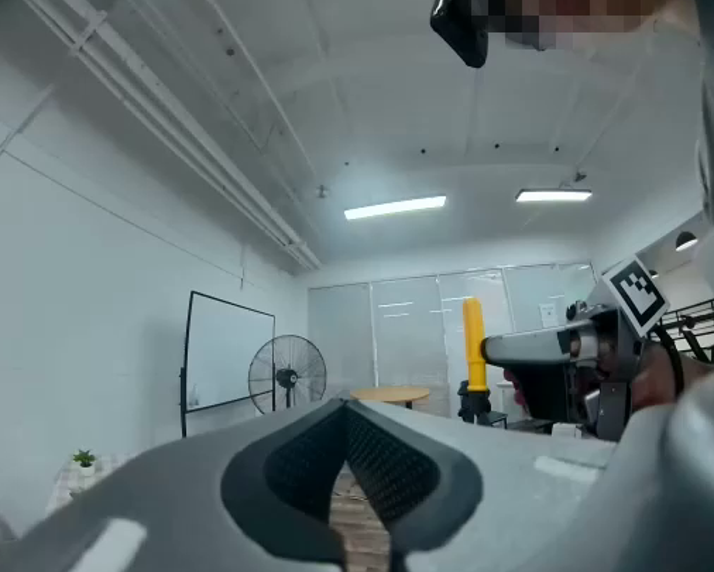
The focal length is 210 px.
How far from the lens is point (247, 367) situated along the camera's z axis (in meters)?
1.789

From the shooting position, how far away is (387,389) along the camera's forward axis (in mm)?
2586

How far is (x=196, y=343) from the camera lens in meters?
1.290

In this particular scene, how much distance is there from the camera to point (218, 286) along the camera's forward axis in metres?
1.929

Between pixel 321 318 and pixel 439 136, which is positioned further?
pixel 321 318

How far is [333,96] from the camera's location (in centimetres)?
181.4

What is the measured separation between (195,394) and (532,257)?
4519 mm

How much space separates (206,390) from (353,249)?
289.1 centimetres

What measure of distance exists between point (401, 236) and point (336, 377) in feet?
8.107

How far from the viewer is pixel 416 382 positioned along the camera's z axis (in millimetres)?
2797

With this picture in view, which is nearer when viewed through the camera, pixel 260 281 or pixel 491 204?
pixel 260 281

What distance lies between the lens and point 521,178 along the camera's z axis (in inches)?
109.28

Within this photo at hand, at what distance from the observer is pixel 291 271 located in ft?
11.837

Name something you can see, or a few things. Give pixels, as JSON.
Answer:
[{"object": "screwdriver", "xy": [470, 341]}]

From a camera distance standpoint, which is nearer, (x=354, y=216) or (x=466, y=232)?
(x=354, y=216)

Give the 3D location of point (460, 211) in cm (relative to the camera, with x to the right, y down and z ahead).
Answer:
(176.8, -127.3, 337.7)

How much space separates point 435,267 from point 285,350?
248.7 centimetres

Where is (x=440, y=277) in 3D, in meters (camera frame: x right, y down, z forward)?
(1.279, -0.133, 3.158)
